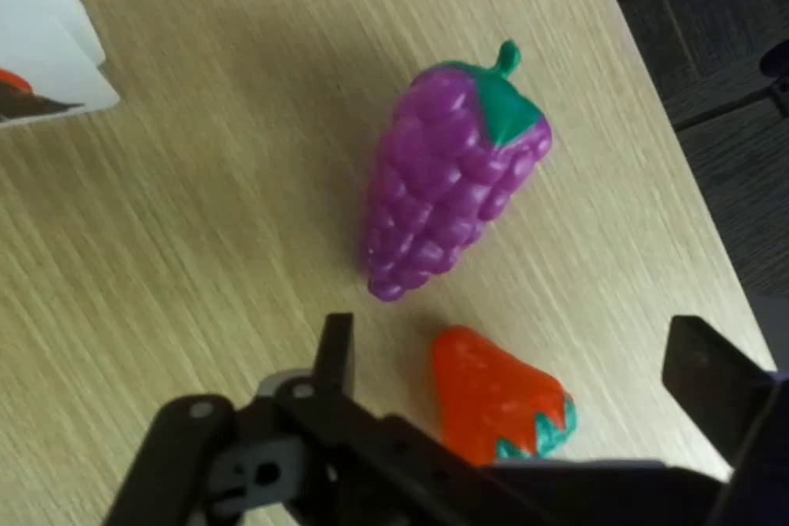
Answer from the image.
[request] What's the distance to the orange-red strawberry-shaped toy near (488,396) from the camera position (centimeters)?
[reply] 17.4 centimeters
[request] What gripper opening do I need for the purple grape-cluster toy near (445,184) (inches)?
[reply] 1.6 inches
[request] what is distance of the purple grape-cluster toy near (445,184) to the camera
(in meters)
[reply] 0.166 meters
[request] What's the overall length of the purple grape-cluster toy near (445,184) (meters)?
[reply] 0.070 meters
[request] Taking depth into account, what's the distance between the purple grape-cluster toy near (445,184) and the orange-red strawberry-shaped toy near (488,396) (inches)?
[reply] 2.6 inches
